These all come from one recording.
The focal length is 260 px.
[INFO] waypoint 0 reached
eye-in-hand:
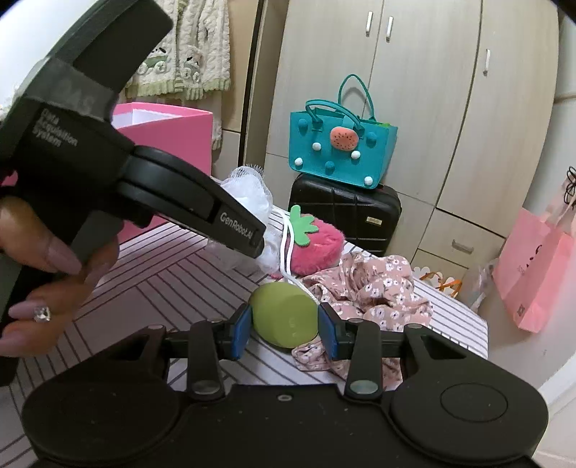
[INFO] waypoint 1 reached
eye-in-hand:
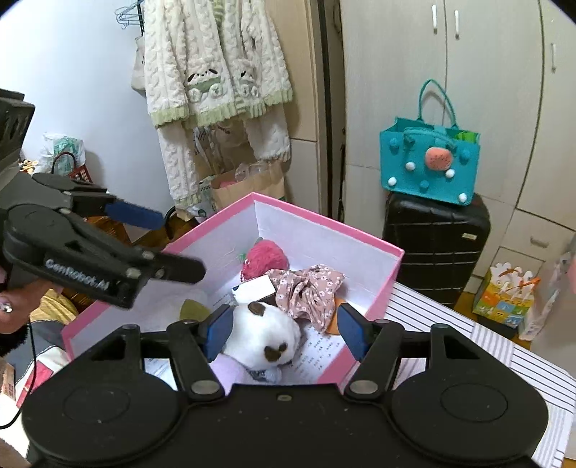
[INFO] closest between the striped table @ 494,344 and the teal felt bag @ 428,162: the striped table
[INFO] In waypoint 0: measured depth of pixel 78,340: 135 millimetres
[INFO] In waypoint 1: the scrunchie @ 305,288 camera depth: 262 millimetres
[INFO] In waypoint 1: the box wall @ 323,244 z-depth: 304 millimetres
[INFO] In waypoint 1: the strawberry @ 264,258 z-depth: 331 millimetres
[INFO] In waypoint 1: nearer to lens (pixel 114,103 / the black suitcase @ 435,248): the black suitcase @ 435,248
